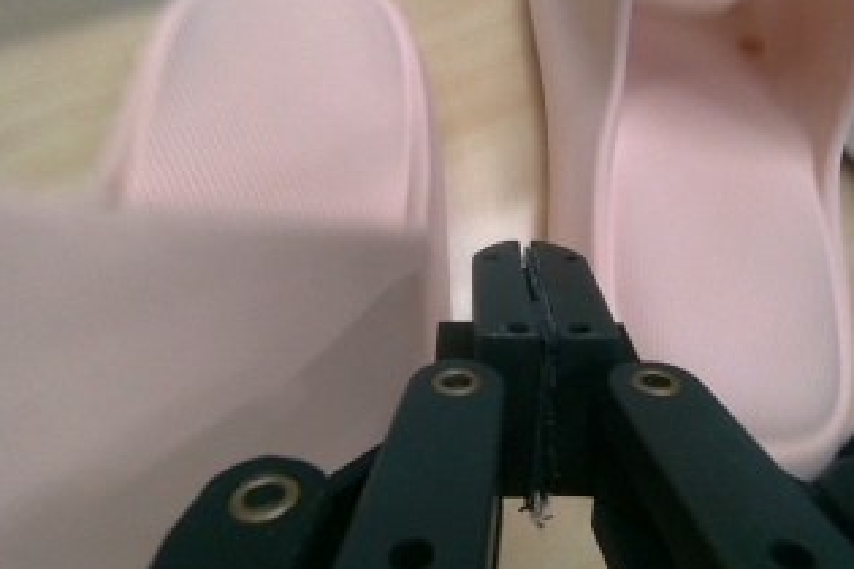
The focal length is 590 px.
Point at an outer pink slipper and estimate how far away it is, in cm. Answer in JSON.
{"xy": [703, 66], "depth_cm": 21.7}
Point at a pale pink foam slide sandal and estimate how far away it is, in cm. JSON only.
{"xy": [172, 337], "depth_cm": 15.8}
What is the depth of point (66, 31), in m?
0.19
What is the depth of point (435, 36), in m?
0.23
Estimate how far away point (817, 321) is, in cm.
16.6
